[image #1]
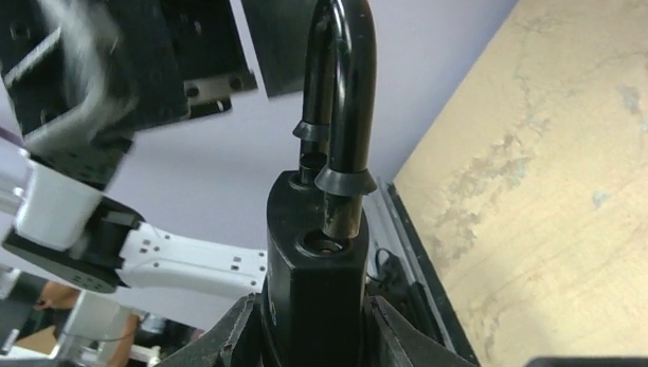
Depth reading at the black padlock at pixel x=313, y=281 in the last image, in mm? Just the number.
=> 102
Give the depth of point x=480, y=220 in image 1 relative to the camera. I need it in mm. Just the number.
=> 511
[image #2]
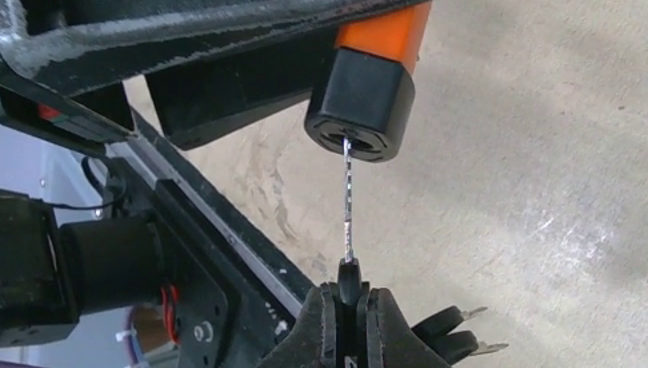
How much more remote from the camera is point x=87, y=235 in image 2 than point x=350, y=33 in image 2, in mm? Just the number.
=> 255
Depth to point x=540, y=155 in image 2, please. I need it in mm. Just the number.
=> 198
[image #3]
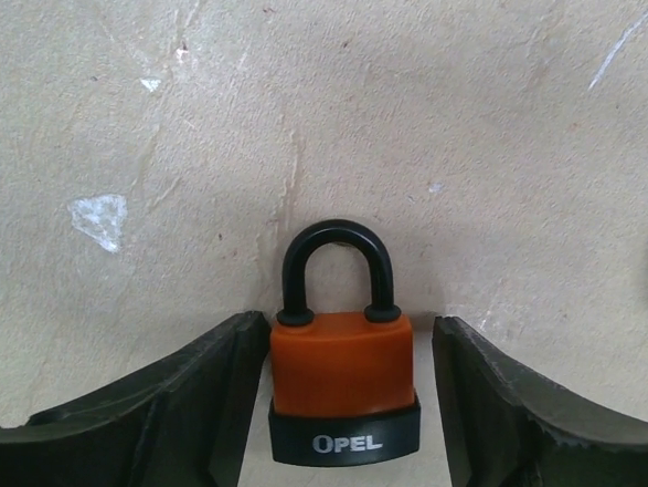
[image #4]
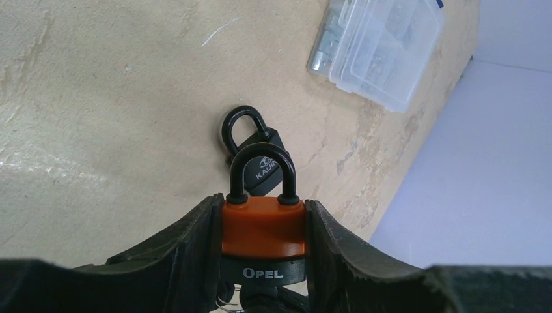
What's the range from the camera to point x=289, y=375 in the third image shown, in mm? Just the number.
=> 135
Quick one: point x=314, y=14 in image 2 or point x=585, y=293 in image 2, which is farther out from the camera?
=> point x=585, y=293 in image 2
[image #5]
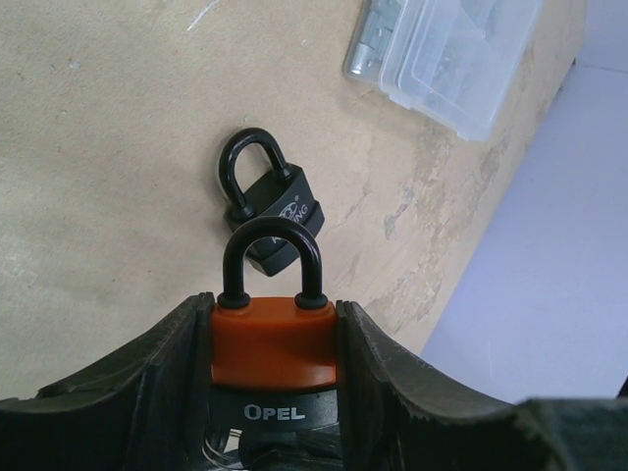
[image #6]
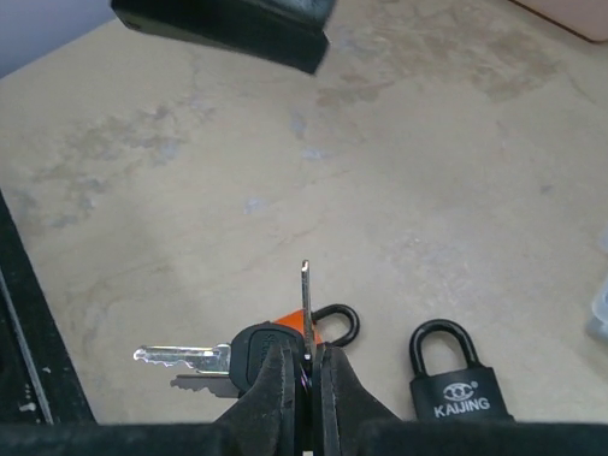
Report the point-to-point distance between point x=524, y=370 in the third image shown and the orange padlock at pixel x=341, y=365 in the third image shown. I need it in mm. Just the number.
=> 54
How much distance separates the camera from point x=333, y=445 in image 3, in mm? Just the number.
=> 132
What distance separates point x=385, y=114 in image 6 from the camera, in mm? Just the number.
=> 467
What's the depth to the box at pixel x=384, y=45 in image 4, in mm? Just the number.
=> 292
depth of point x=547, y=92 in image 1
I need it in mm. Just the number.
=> 502
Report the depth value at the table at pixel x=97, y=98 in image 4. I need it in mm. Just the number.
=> 164
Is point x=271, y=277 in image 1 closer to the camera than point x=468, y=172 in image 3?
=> yes
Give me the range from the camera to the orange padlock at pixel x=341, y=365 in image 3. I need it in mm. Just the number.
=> 132
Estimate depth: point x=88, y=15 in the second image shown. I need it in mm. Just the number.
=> 119
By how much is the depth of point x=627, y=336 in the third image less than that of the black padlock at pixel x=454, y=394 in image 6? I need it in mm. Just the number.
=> 151
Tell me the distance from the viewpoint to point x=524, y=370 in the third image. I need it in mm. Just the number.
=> 93
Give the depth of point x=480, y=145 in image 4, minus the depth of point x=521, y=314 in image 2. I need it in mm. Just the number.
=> 475
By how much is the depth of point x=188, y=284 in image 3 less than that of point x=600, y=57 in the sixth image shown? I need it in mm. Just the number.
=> 313
